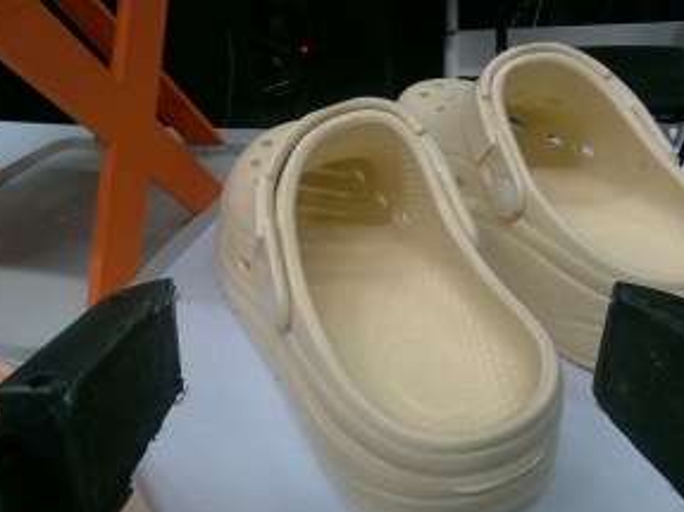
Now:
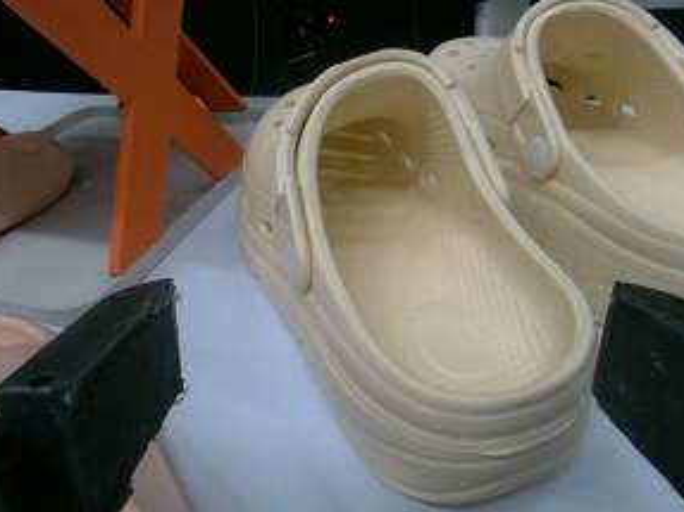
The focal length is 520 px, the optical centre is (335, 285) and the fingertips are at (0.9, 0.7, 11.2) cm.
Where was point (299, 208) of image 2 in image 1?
[278, 251]
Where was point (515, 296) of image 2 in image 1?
[485, 334]
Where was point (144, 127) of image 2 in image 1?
[123, 164]
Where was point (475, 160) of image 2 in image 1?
[445, 203]
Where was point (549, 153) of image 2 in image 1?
[515, 195]
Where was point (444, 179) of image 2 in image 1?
[417, 218]
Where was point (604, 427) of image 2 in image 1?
[573, 457]
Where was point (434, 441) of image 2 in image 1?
[411, 480]
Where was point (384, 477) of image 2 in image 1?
out of view
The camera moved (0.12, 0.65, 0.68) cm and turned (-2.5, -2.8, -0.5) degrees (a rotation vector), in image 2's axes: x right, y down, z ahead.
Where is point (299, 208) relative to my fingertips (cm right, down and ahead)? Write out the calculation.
Same point in image 1: (278, 251)
Lens distortion: small
Corrected for the turn = (278, 251) rotated by (2.5, 2.8, 0.5) degrees = (304, 228)
Parallax in y = 228 - 208 = 20 px
Pixels from centre = 228 - 285 = -57 px
Depth = (focal length * move down - pixels from centre * move ahead) / parallax = (520 * 0.65 - (-57) * 0.68) / 20 = (338 - (-38.76)) / 20 = 376.76 / 20 = 18.8 cm
Right of the camera = (x - centre x) * depth / focal length = (299 - 335) * 18.8 / 520 = -1.3 cm
Down from the camera = (y - centre y) * depth / focal length = (208 - 285) * 18.8 / 520 = -2.8 cm
Offset = (right, down, depth) - fingertips = (-1.3, -2.8, 18.8) - (0.9, 0.7, 11.2) = (-2.2, -3.5, 7.6) cm
If I closed now, would that point be between the fingertips? no
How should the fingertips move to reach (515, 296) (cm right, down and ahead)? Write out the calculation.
Same point in image 1: (485, 334)
Lens distortion: small
Corrected for the turn = (485, 334) rotated by (2.5, 2.8, 0.5) degrees = (512, 313)
Parallax in y = 313 - 296 = 17 px
Pixels from centre = 313 - 285 = 28 px
Depth = (focal length * move down - pixels from centre * move ahead) / parallax = (520 * 0.65 - 28 * 0.68) / 17 = (338 - 19.04) / 17 = 318.96 / 17 = 18.8 cm
Right of the camera = (x - centre x) * depth / focal length = (515 - 335) * 18.8 / 520 = 6.5 cm
Down from the camera = (y - centre y) * depth / focal length = (296 - 285) * 18.8 / 520 = 0.4 cm
Offset = (right, down, depth) - fingertips = (6.5, 0.4, 18.8) - (0.9, 0.7, 11.2) = (5.6, -0.3, 7.6) cm
If I closed now, would that point be between the fingertips? no
